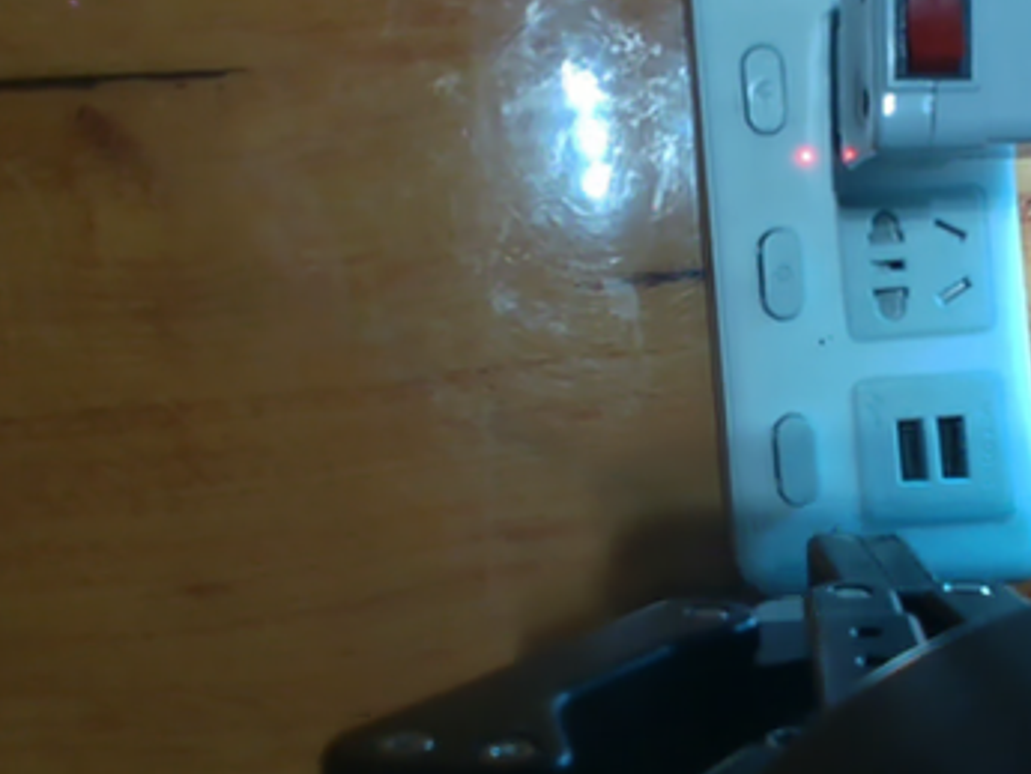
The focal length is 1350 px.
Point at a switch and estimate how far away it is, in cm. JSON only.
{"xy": [766, 91], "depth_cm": 30.7}
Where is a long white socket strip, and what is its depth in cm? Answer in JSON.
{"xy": [880, 401], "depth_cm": 30.4}
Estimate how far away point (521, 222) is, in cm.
33.7
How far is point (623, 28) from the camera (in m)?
0.338
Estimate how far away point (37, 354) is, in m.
0.336
